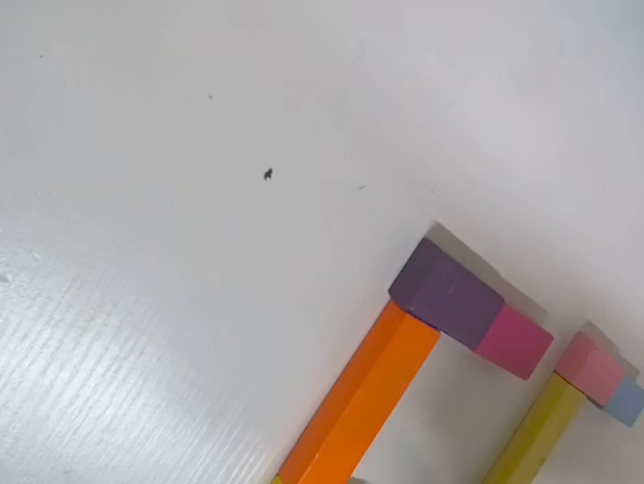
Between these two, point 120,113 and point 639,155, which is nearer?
point 120,113

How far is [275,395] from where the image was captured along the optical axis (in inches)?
11.09

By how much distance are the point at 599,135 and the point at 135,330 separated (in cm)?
23.9

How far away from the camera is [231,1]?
20.3 cm

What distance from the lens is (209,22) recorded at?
0.203 meters

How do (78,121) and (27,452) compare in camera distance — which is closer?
(78,121)

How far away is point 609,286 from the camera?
38.6 centimetres

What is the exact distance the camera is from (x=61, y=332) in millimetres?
224

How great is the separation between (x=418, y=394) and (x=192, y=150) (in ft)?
0.581

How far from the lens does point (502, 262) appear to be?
32.0 centimetres

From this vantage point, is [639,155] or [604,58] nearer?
[604,58]

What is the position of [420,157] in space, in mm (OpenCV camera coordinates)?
(43, -33, 265)

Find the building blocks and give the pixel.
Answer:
(364,419)

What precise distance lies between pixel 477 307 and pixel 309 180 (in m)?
0.109

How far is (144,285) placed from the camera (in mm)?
231

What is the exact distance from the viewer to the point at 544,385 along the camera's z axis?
39.0 centimetres

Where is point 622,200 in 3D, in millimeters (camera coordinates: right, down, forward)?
(178, -23, 355)

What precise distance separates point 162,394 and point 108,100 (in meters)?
0.105
